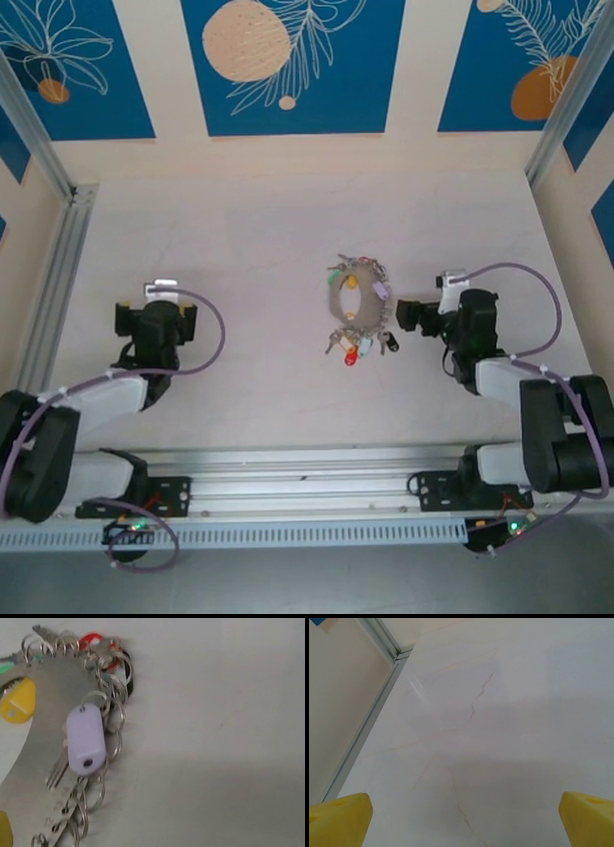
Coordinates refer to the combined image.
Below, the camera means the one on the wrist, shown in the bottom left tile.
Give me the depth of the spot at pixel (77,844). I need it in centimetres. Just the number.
17.4
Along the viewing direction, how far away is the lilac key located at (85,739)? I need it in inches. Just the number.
7.5
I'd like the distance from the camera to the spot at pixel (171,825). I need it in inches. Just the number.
6.7
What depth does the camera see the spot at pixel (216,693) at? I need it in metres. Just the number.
0.207
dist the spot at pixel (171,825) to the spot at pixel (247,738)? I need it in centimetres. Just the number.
6.5
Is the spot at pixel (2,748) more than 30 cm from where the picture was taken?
No
